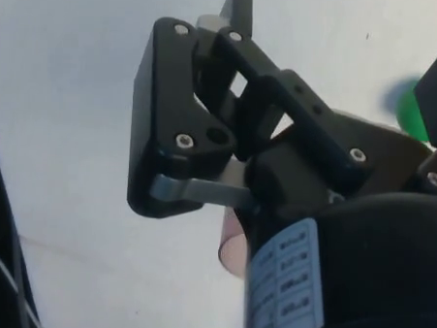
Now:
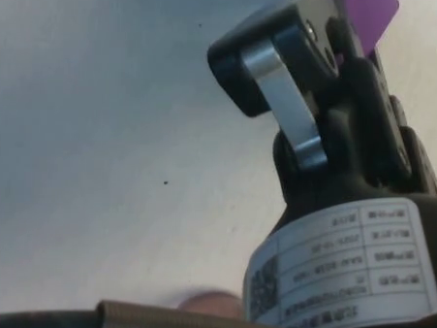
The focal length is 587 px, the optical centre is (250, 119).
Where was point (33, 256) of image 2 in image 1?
[128, 117]
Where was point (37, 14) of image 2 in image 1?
out of view
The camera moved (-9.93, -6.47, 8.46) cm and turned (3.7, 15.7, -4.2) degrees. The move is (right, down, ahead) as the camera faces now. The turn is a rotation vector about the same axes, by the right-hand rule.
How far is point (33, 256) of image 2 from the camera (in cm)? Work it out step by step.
Match in image 1: (128, 117)
Lens distortion: small
Without the rotation = (128, 117) rotated by (-3.7, -15.7, 4.2) degrees = (-56, 141)
Disparity in y = 141 - 256 = -115 px
Pixels from centre = 141 - 119 = 22 px
Depth = (focal length · move down - pixels from centre · move ahead) / disparity = (587 · (-6.47) - 22 · 8.46) / (-115) = (-3797.89 - 186.12) / (-115) = -3984.01 / (-115) = 34.6 cm
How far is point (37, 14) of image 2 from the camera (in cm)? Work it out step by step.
Match in image 1: out of view, so can't triangulate
Depth ≈ 25.3 cm
